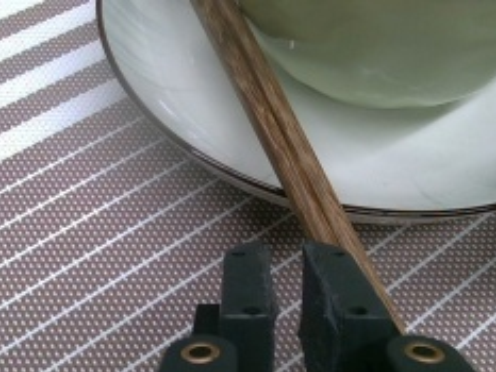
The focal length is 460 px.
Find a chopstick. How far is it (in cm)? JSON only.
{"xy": [277, 122], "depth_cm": 11.7}
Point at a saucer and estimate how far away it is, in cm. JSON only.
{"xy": [469, 160], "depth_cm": 15.2}
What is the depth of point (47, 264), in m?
0.144
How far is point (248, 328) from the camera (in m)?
0.076
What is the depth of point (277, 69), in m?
0.167
